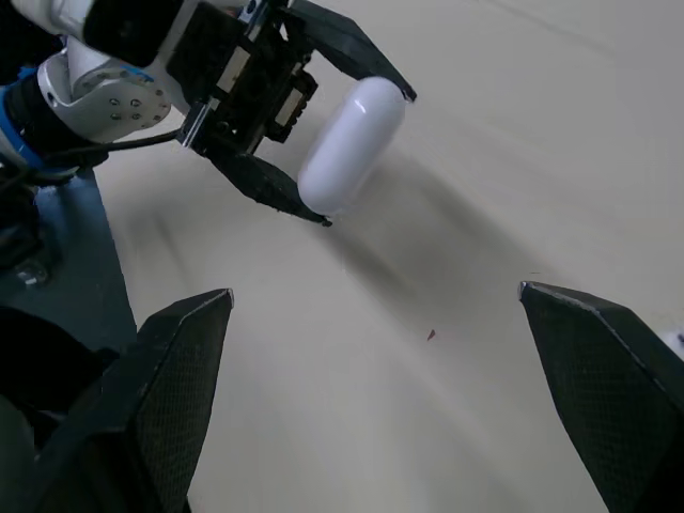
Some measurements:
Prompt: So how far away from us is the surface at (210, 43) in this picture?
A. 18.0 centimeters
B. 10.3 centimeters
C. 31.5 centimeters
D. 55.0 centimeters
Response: A

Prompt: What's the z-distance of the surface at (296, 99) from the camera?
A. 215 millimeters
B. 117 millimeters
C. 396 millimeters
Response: A

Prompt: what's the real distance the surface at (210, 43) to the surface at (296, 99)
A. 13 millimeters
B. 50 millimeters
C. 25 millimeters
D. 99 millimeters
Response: B

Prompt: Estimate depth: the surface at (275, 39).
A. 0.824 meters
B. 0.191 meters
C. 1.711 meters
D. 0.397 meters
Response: B

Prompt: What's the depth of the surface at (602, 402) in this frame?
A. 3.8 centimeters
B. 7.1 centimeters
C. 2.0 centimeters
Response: B

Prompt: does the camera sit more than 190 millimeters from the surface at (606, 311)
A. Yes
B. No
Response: B

